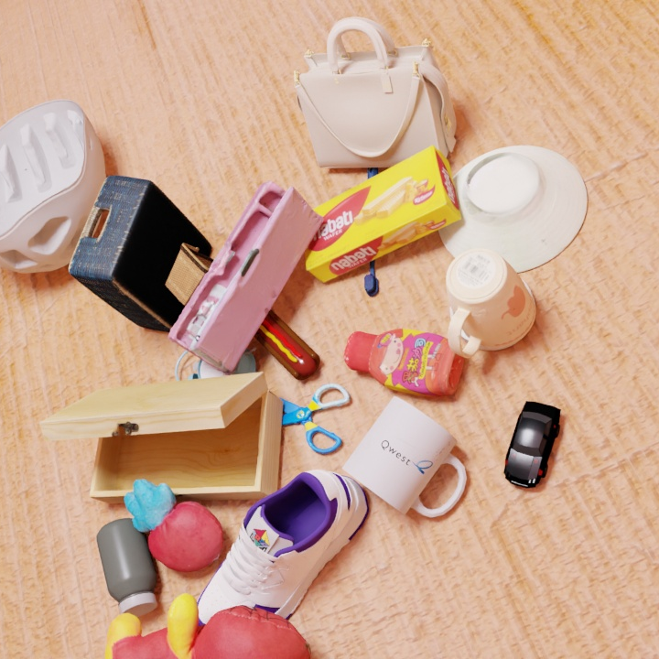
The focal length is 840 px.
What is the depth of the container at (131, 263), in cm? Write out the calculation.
Endpoints: (162, 191), (107, 303)
Physical size ≈ 16.5 cm
Size in pixels = √((162 − 107)² + (303 − 191)²) = 125 px
Distance from the camera = focal length × physical size ÷ size in pixels = 840 × 16.5 ÷ 125 = 110.9 cm
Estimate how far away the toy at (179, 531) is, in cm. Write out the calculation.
Endpoints: (124, 496), (218, 557)
Physical size ≈ 13.2 cm
Size in pixels = √((218 − 124)² + (557 − 496)²) = 112 px
Distance from the camera = focal length × physical size ÷ size in pixels = 840 × 13.2 ÷ 112 = 99.0 cm
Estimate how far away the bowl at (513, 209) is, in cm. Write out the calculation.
Endpoints: (441, 230), (580, 230)
Physical size ≈ 16.3 cm
Size in pixels = 580 − 441 = 139 px
Distance from the camera = focal length × physical size ÷ size in pixels = 840 × 16.3 ÷ 139 = 98.5 cm
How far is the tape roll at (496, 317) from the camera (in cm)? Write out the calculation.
Endpoints: (450, 312), (536, 312)
Physical size ≈ 9.9 cm
Size in pixels = 536 − 450 = 86 px
Distance from the camera = focal length × physical size ÷ size in pixels = 840 × 9.9 ÷ 86 = 96.7 cm
